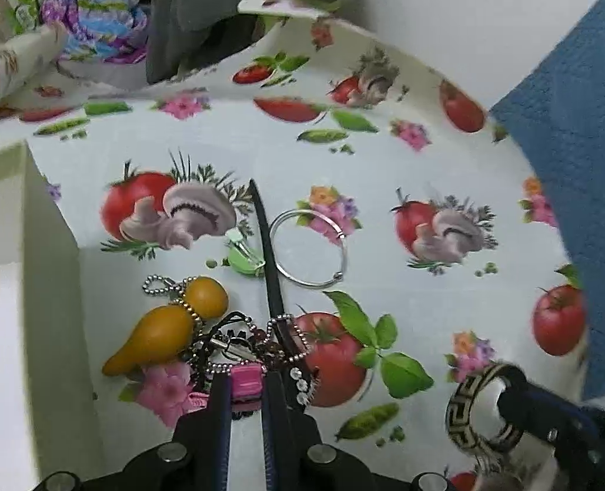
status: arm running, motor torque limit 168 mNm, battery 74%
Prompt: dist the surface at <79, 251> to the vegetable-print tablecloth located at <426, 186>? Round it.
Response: 32 centimetres

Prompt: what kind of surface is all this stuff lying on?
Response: It's lying on a white tablecloth printed with vegetables and flowers.

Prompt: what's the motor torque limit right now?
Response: The motor torque limit is 168 mNm.

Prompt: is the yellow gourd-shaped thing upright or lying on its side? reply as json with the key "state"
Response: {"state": "lying on its side"}

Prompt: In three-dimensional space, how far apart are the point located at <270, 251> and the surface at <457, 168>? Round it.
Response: 25 centimetres

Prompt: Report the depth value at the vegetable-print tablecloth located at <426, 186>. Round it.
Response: 35 centimetres

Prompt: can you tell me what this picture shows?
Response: A robot gripper is reaching over a patterned tablecloth toward a small pile of jewelry and trinkets, with a thin metal hoop and a patterned bangle nearby.

